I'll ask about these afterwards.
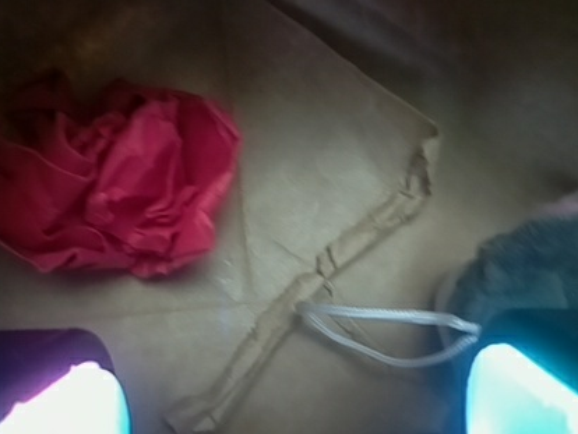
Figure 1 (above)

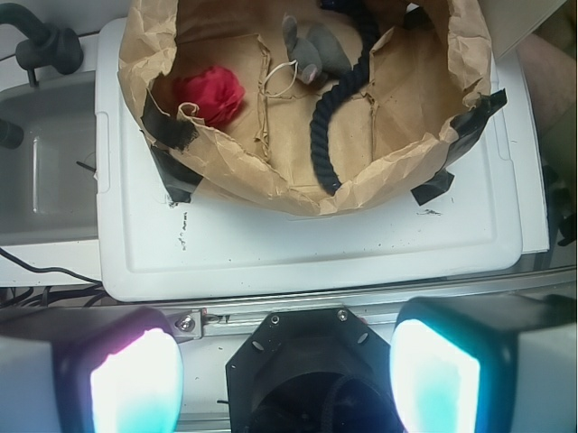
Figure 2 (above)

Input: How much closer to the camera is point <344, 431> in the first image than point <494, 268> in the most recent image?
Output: 14.8 cm.
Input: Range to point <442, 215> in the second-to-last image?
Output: 13.7 cm.
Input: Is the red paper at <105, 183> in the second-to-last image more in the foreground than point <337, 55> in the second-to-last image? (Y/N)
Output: Y.
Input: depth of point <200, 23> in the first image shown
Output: 13.6 cm.
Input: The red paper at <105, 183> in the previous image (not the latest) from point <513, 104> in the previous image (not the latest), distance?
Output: 11.5 cm.
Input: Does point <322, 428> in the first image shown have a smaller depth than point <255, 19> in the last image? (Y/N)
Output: Y.
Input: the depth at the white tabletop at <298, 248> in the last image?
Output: 28.0 cm.
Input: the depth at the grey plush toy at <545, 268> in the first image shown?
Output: 9.5 cm.
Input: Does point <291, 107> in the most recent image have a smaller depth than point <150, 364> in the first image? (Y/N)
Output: N.
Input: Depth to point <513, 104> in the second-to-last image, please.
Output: 13.5 cm.
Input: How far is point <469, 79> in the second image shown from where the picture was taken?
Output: 18.7 cm.
